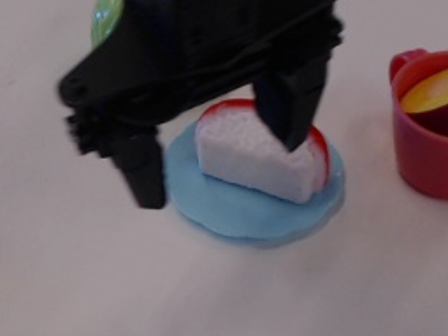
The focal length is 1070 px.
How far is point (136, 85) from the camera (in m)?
0.33
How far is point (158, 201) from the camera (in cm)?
38.0
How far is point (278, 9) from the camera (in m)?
0.34
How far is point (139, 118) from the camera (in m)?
0.35
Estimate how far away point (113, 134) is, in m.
0.34
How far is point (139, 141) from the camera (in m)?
0.34
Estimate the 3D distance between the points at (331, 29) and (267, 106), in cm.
4.4
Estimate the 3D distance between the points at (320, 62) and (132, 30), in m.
0.06
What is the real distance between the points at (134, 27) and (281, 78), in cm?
5.7
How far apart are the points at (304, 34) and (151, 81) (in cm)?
5.9
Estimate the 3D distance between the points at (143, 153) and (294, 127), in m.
0.06
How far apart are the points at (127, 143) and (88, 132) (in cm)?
1.3
